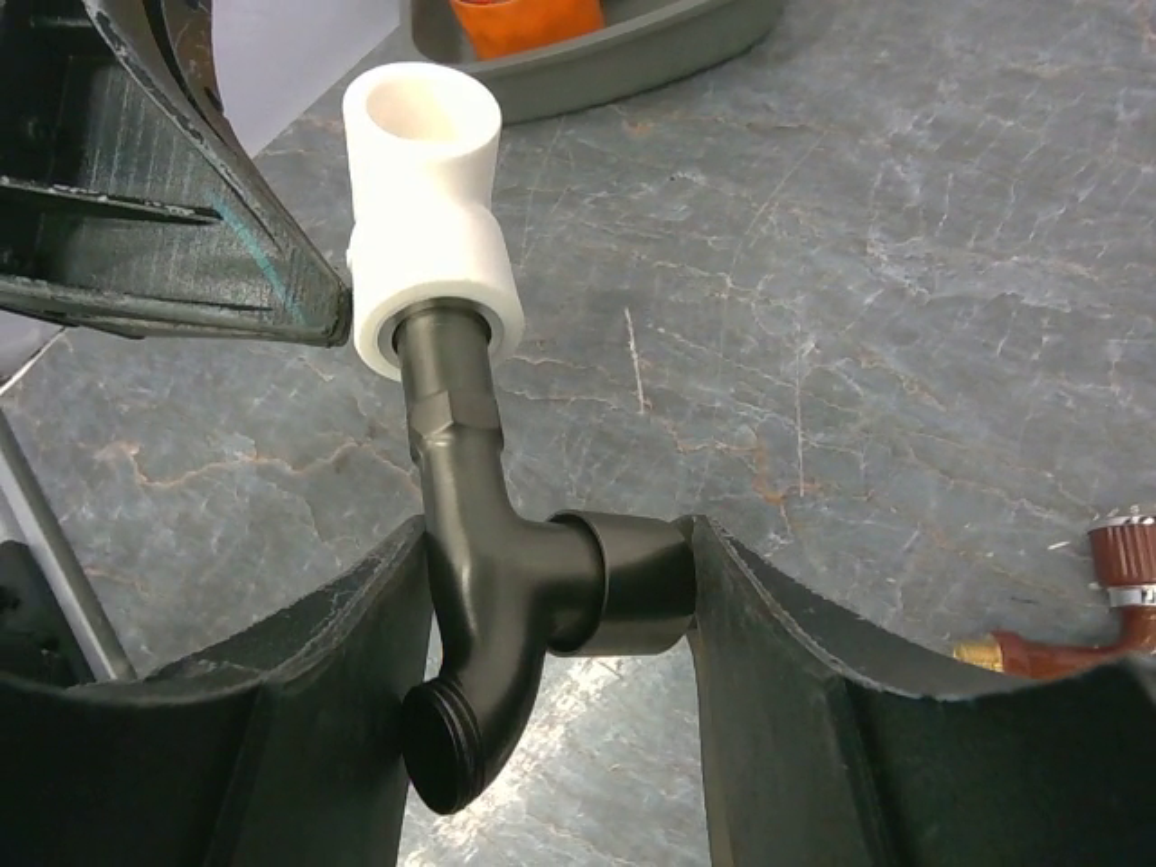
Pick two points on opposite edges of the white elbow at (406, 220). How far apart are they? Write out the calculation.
True size ≈ 3.1 cm
Edges: (355, 226), (491, 211)
Apparent size = √((491 - 355)² + (226 - 211)²) = 137 px
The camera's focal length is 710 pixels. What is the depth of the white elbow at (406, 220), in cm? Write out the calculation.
Depth = focal length × true size / apparent size = 710 × 3.1 / 137 = 16.1 cm
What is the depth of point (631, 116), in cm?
45.2
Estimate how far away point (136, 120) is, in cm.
15.4
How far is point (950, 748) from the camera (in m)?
0.05
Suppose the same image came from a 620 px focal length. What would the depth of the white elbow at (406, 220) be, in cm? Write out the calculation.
Depth = focal length × true size / apparent size = 620 × 3.1 / 137 = 14.0 cm
